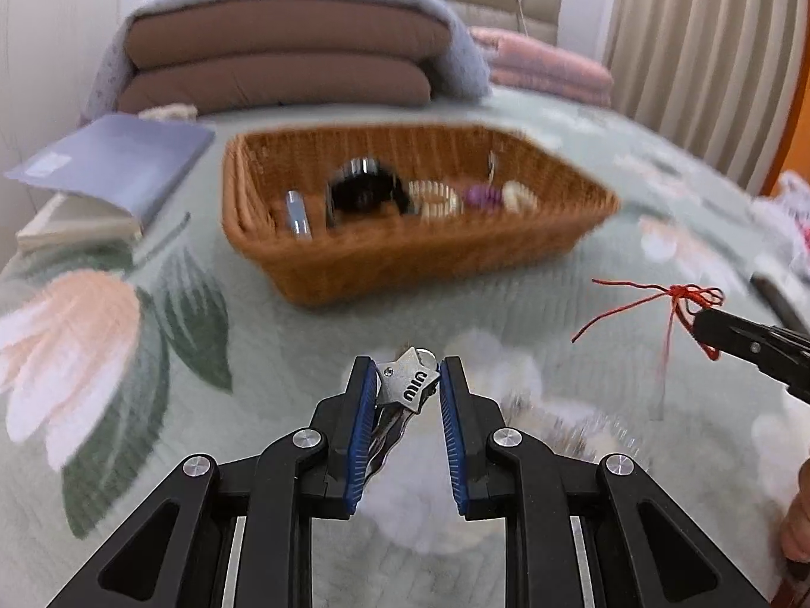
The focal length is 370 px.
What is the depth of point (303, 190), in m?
0.308
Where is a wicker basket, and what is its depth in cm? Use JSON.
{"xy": [418, 246], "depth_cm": 18.1}
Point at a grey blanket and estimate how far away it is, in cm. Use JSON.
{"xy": [465, 61], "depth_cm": 70.7}
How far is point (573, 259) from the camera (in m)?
0.301
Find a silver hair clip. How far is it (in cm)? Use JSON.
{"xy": [408, 384], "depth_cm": 11.3}
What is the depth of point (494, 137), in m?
0.370
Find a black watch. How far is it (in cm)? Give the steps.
Pixel: (362, 193)
Edge pixels: (327, 195), (402, 183)
Apparent span = √((402 - 327)² + (195 - 183)²) = 76 px
Real span ≈ 5.3 cm
Distance = focal length × real span / apparent span = 370 × 5.3 / 76 = 25.8 cm
